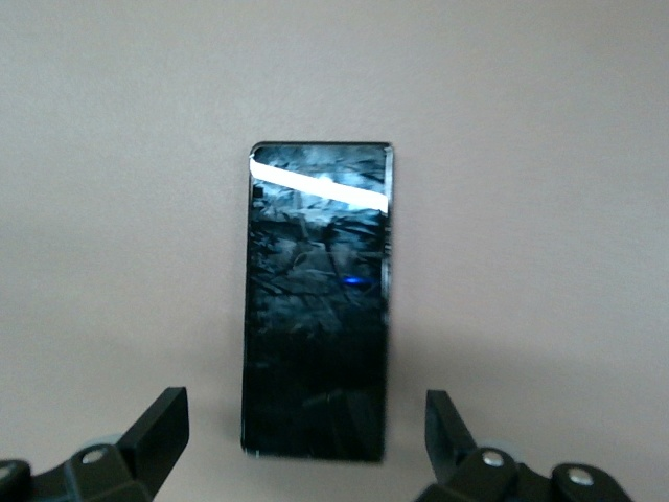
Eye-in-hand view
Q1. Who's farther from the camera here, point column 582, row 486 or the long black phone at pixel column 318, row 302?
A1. the long black phone at pixel column 318, row 302

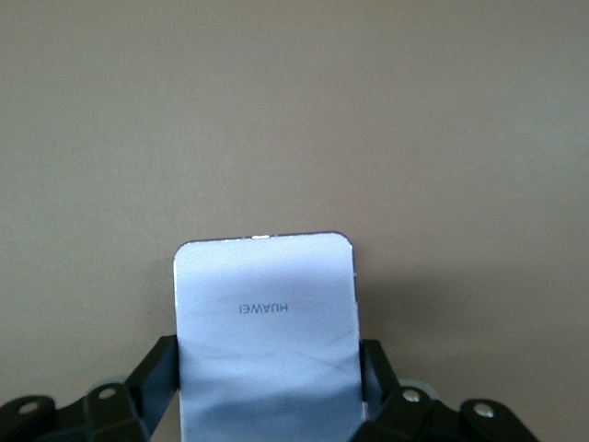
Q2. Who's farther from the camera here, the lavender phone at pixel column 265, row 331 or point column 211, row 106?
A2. point column 211, row 106

